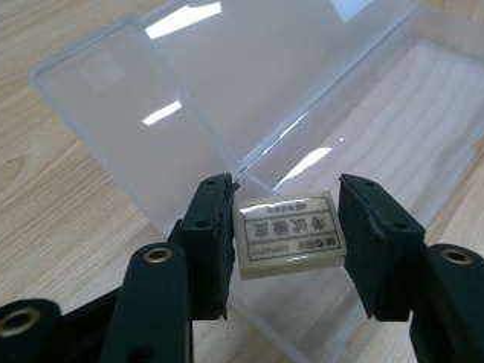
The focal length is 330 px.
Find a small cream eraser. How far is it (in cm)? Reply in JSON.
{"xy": [290, 240], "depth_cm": 9.0}
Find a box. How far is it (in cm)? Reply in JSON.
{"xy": [287, 93], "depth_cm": 15.7}
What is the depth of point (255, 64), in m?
0.147
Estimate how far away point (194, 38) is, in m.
0.132
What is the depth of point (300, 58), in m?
0.161
